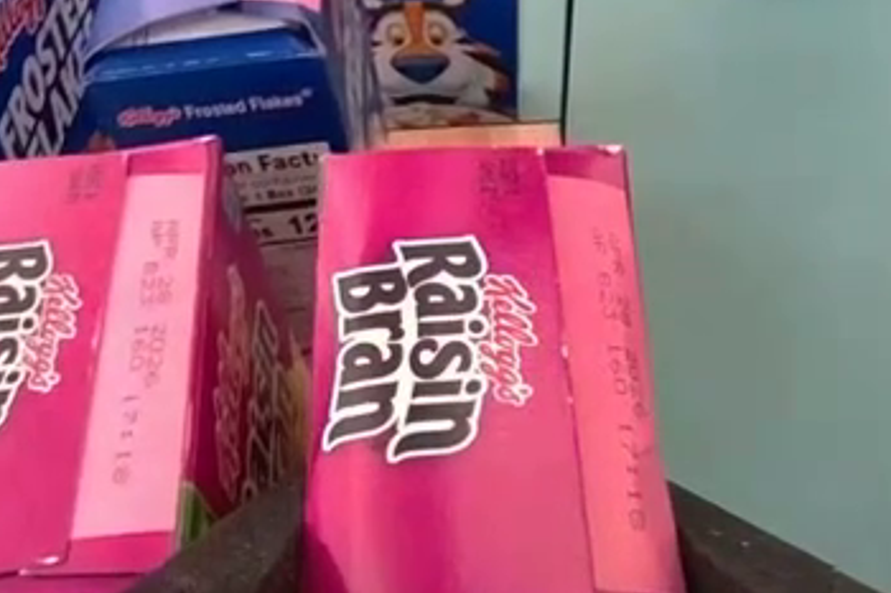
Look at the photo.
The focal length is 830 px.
Operator: tool tip to the pink cereal box seen at (479, 439), distance please
(in centimeters) Roughly is fine. Tell me briefly.
Robot: Straight-line range from the fingertips to the pink cereal box seen at (479, 439): 3cm.
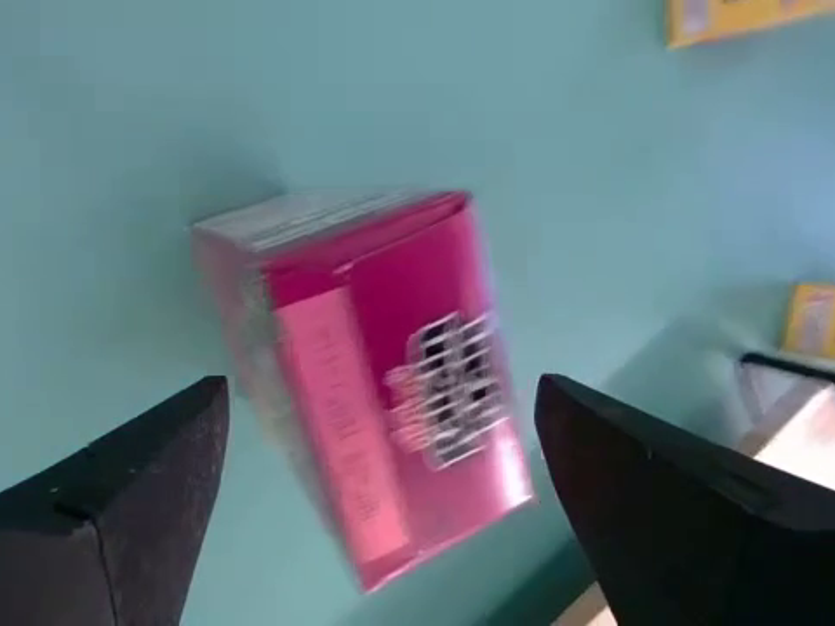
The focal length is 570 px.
Operator: tool tip to the pink cereal box seen at (364, 372), distance please
(in centimeters) Roughly is fine. Tell me briefly.
Robot: Straight-line range from the fingertips to the pink cereal box seen at (364, 372): 1cm.
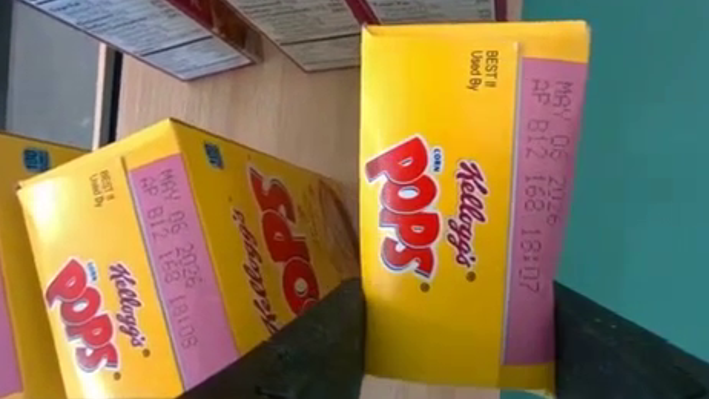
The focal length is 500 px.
Operator: tool tip to the board seen at (292, 117), distance please
(in centimeters) Roughly is fine. Tell me briefly.
Robot: Straight-line range from the fingertips to the board seen at (292, 117): 15cm.
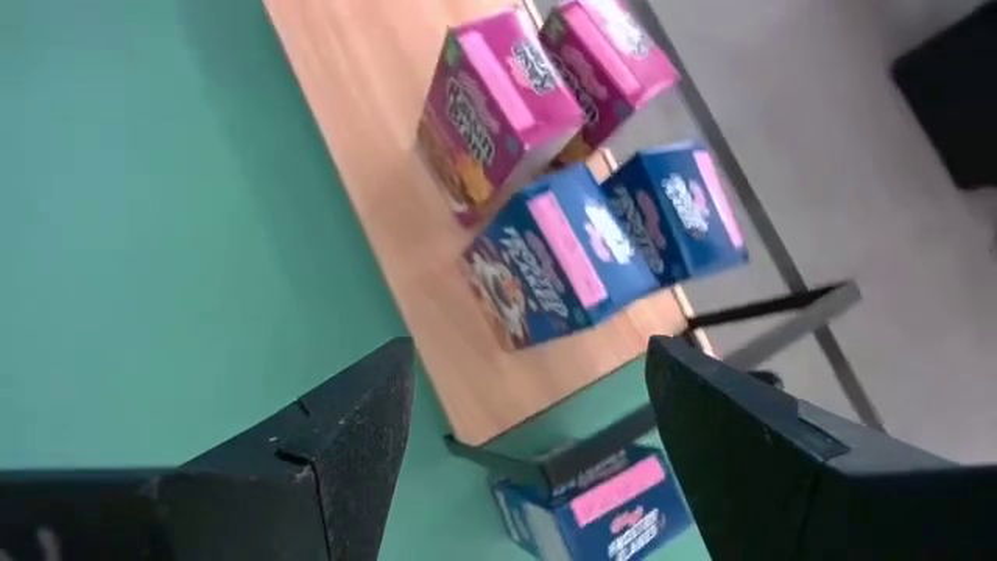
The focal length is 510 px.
Operator: tool tip to the blue box seen at (584, 502), distance please
(in centimeters) Roughly is fine. Tell me briefly.
Robot: Straight-line range from the fingertips to the blue box seen at (584, 502): 18cm.
